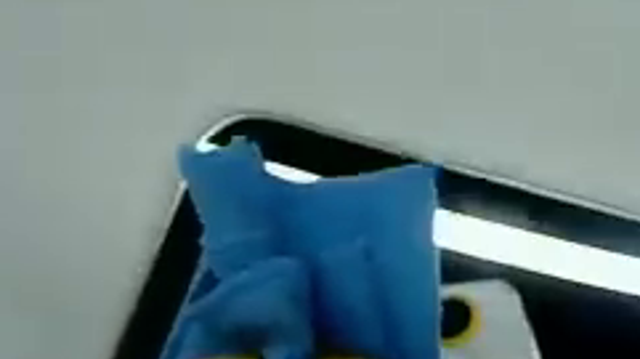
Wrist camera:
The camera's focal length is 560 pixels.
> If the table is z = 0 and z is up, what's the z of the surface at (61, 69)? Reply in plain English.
The surface at (61, 69) is 0.0in above the table.
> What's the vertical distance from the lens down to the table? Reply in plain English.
The lens's height over the table is 5.7in.
